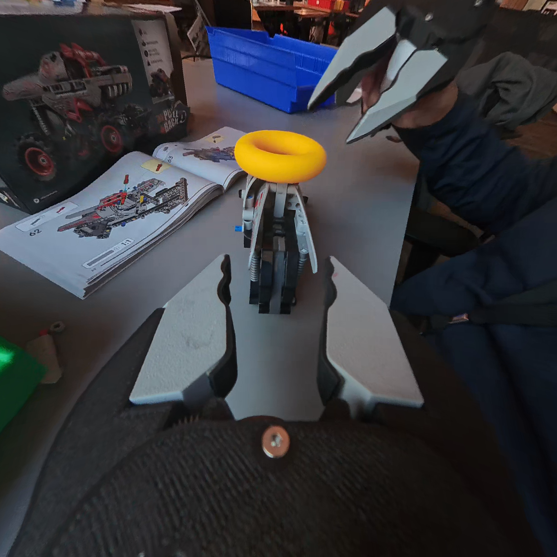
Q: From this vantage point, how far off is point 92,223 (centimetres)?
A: 24.1 centimetres
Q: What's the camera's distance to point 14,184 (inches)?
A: 8.6 inches
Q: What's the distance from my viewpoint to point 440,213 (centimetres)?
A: 96.9 centimetres
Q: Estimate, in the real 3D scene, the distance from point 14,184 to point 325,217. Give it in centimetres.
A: 32.0 centimetres
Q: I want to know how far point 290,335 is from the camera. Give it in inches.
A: 7.6 inches
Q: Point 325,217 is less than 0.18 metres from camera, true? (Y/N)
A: N
